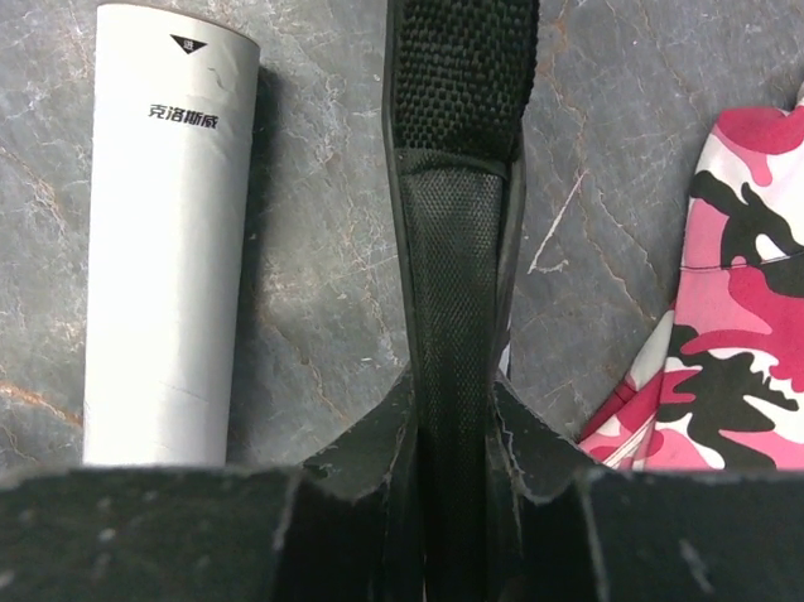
(1) Along the gripper's pointing direction, how far is the fingertip plane from the long white tube at pixel (177, 63)? Tell me briefly.
Solution: Around 13.4 centimeters forward.
(2) How far must the arm move sideways so the gripper is aligned with the long white tube at pixel (177, 63)? Tell me briefly.
Solution: My estimate is 11.3 centimeters to the left.
